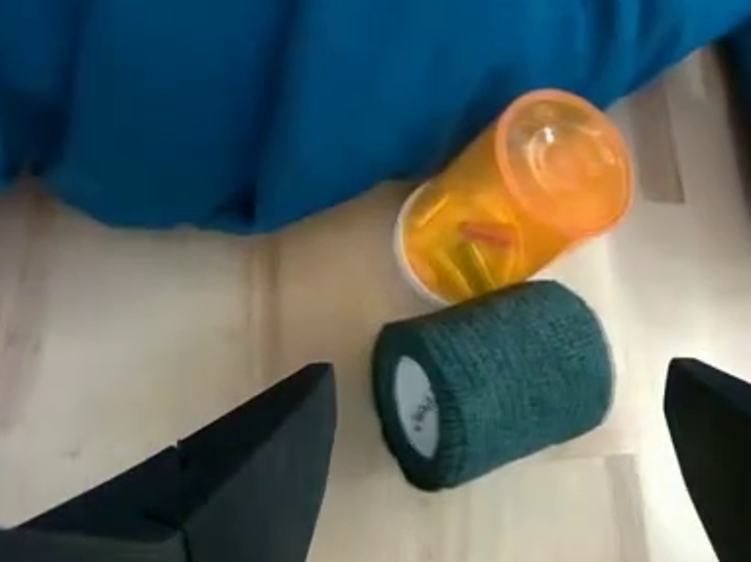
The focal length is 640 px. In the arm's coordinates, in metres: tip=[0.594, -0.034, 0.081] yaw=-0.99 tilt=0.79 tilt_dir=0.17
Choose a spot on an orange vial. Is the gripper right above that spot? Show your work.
Orange vial: pixel (519, 191)
Spot straight below the gripper: (428, 436)
Error right in the image: about 0.011 m
Error up in the image: about 0.053 m
Image right, in the arm's axes = (cos(yaw), sin(yaw)) = (cos(-0.99), sin(-0.99)) = (0.549, -0.836)
Image up, in the arm's axes = (-sin(yaw), cos(yaw)) = (0.836, 0.549)
Move = error right * image right + error up * image up = 0.011 * (0.549, -0.836) + 0.053 * (0.836, 0.549) = (0.050, 0.020) m
Goal = tip + move = (0.594, -0.034) + (0.050, 0.020) = (0.644, -0.014) m
Distance to move = sqrt(0.050^2 + 0.020^2) = 0.054 m
Lined up (within 0.02 m)? 0.054 >= 0.02, so no
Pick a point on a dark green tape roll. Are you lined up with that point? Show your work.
Dark green tape roll: pixel (490, 407)
Spot straight below the gripper: (428, 436)
Error right in the image: about 0.011 m
Error up in the image: about 0.006 m
Image right, in the arm's axes = (cos(yaw), sin(yaw)) = (cos(-0.99), sin(-0.99)) = (0.549, -0.836)
Image up, in the arm's axes = (-sin(yaw), cos(yaw)) = (0.836, 0.549)
Move = error right * image right + error up * image up = 0.011 * (0.549, -0.836) + 0.006 * (0.836, 0.549) = (0.011, -0.006) m
Goal = tip + move = (0.594, -0.034) + (0.011, -0.006) = (0.605, -0.040) m
Distance to move = sqrt(0.011^2 + (-0.006)^2) = 0.013 m
Lined up (within 0.02 m)? 0.013 < 0.02, so yes
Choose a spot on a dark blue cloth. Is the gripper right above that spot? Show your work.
Dark blue cloth: pixel (284, 56)
Spot straight below the gripper: (428, 436)
Error right in the image: about -0.045 m
Error up in the image: about 0.068 m
Image right, in the arm's axes = (cos(yaw), sin(yaw)) = (cos(-0.99), sin(-0.99)) = (0.549, -0.836)
Image up, in the arm's axes = (-sin(yaw), cos(yaw)) = (0.836, 0.549)
Move = error right * image right + error up * image up = -0.045 * (0.549, -0.836) + 0.068 * (0.836, 0.549) = (0.032, 0.075) m
Goal = tip + move = (0.594, -0.034) + (0.032, 0.075) = (0.626, 0.041) m
Distance to move = sqrt(0.032^2 + 0.075^2) = 0.082 m
Lined up (within 0.02 m)? 0.082 >= 0.02, so no
